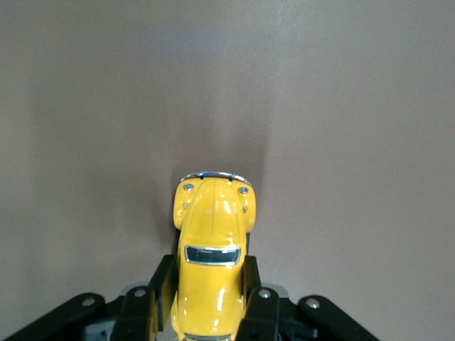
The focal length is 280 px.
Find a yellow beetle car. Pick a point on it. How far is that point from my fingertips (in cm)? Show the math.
Where the fingertips would meet: pixel (211, 271), depth ~ 16.4 cm
Yellow beetle car: pixel (214, 202), depth ~ 14.5 cm
Forward = object depth - fingertip depth = 14.5 - 16.4 = -1.9 cm
Right of the fingertips ~ 0.3 cm
Down from the fingertips ~ -4.4 cm
Straight-line distance = sqrt(forward**2 + right**2 + down**2) = sqrt((-1.9)**2 + 0.3**2 + (-4.4)**2) = 4.8 cm
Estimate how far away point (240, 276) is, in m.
0.143
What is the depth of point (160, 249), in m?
0.176
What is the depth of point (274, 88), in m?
0.169
